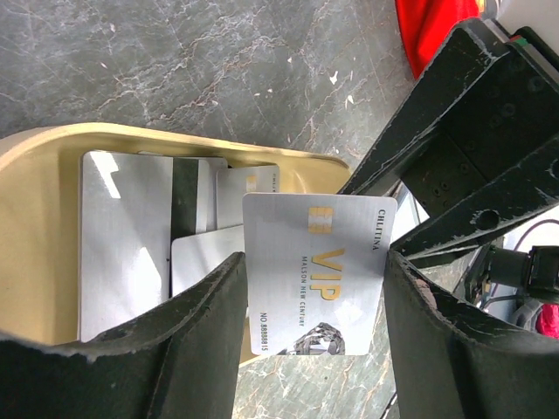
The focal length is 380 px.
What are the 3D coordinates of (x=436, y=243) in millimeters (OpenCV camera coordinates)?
(66, 14, 152)

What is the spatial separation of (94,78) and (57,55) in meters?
0.014

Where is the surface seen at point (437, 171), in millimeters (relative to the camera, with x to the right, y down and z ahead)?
(81, -20, 186)

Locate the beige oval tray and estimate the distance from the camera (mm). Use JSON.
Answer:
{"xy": [5, 227], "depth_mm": 140}

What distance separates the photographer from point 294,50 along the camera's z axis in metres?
0.235

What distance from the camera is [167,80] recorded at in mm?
179

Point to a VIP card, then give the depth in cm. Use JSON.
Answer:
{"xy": [316, 288], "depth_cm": 14.9}

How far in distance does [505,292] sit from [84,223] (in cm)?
79.2

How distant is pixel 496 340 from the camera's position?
0.060m

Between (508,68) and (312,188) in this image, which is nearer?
(508,68)

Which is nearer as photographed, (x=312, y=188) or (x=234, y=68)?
(x=234, y=68)

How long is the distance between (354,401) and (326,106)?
0.270 metres

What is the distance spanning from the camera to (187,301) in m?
0.096

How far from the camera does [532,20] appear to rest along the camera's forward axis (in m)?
0.131

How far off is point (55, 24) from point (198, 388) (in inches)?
5.45

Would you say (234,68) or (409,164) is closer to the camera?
(409,164)

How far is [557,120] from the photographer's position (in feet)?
0.414

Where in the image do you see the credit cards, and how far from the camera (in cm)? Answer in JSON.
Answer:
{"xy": [122, 236], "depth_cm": 15.7}

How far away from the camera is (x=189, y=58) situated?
7.31 inches

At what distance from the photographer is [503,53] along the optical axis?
12.9 centimetres
